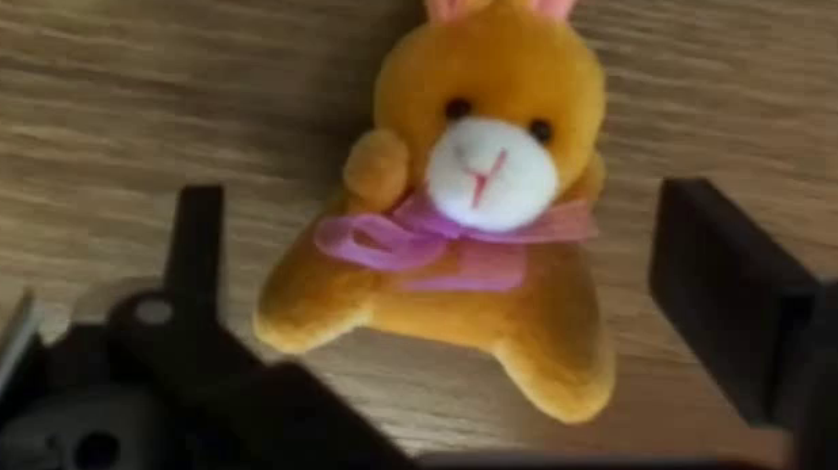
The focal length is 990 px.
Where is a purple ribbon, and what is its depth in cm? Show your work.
Position in the image: (407, 235)
Endpoints: (315, 241), (581, 241)
Size in pixels = 581 - 315 = 266 px
Real size ≈ 4.7 cm
Distance from the camera = focal length * real size / size in pixels = 990 * 4.7 / 266 = 17.5 cm
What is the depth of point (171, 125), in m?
0.19
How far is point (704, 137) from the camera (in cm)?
19.7
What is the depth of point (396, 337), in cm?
21.0
